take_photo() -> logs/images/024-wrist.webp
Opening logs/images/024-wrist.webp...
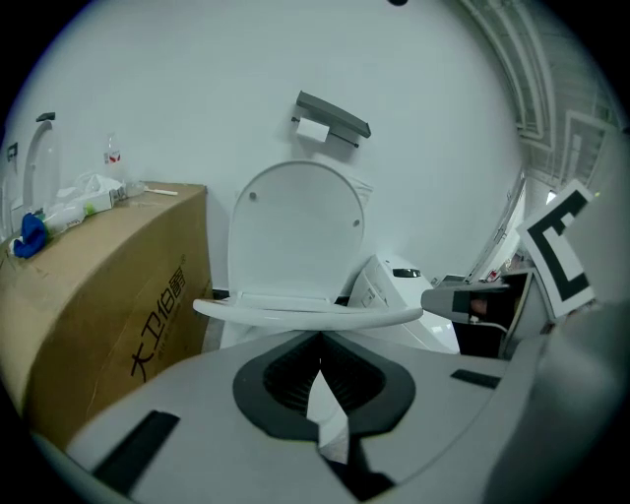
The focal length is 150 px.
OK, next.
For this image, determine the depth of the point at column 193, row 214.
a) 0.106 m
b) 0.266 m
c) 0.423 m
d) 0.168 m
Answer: c)
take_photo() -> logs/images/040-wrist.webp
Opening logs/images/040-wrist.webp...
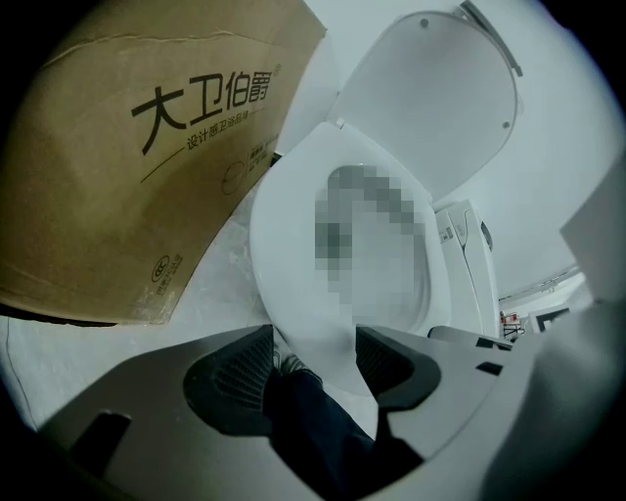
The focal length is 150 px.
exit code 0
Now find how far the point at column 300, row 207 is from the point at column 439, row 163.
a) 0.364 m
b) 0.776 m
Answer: a)
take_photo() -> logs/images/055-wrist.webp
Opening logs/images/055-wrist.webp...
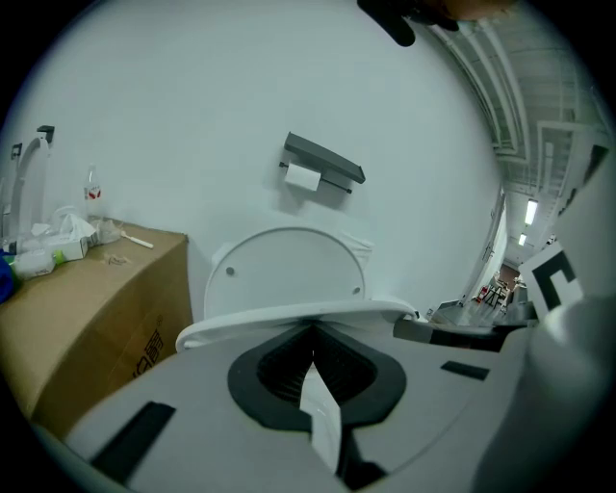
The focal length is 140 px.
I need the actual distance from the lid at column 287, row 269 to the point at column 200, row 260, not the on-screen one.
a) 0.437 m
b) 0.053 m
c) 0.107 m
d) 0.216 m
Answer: a)
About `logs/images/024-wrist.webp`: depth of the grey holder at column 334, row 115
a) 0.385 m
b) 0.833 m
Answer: a)
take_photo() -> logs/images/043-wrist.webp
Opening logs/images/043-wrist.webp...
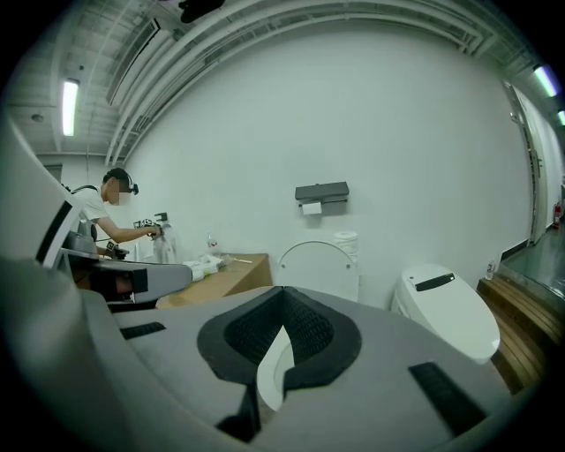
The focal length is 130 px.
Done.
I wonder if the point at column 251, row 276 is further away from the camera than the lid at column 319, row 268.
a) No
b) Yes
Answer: b)
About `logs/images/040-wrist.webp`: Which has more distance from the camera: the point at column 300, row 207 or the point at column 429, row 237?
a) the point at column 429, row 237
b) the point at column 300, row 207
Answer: a)
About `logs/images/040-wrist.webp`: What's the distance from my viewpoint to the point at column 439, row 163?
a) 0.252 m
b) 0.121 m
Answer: a)
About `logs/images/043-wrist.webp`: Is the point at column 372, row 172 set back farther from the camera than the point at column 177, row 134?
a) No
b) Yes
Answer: a)
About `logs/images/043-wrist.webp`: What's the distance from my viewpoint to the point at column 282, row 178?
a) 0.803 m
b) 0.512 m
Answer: a)
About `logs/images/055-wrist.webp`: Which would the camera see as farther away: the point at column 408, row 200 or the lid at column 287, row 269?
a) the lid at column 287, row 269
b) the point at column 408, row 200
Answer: b)
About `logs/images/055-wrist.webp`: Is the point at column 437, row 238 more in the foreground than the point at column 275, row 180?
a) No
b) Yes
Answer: a)
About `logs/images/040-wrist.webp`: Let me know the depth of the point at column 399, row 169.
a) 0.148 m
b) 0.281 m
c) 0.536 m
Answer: b)
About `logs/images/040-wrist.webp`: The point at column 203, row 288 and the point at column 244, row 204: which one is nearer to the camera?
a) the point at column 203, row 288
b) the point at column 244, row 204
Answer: a)
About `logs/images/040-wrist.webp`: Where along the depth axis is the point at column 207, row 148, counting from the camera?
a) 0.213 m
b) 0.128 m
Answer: a)
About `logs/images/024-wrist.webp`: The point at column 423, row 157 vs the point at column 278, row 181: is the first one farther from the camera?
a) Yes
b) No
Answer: a)
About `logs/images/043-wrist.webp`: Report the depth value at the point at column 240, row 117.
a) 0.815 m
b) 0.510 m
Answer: a)
